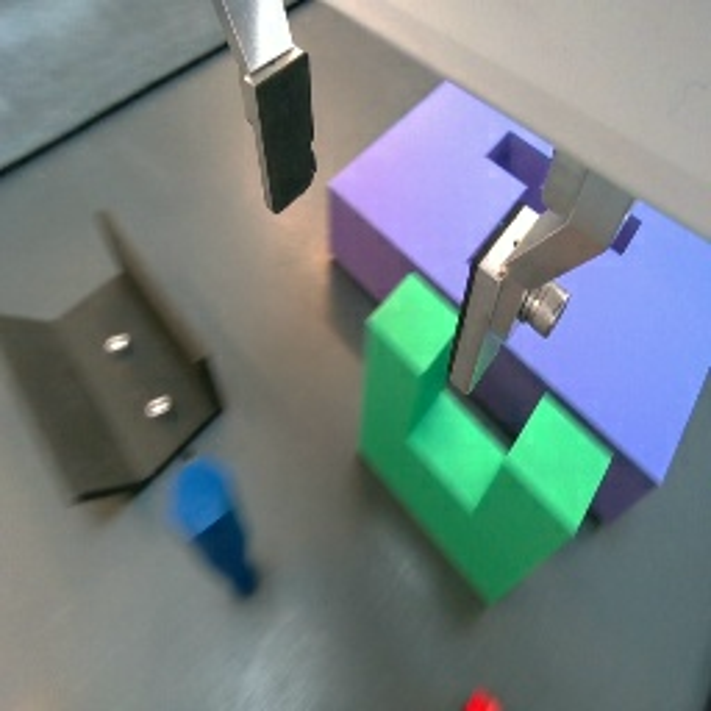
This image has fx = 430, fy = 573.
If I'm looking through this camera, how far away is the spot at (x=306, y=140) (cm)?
14.8 cm

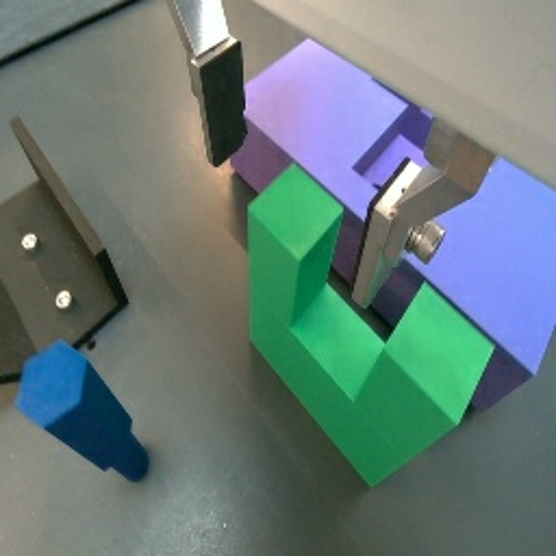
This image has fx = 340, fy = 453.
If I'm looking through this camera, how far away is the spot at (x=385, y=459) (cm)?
16.1 cm

